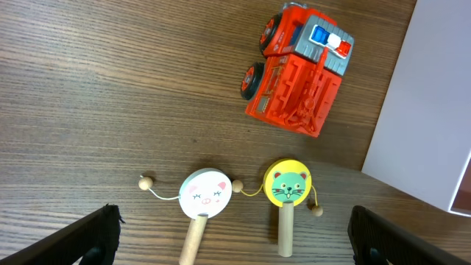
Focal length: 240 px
Does the width of the white disc exceed 20mm? (yes/no)
yes
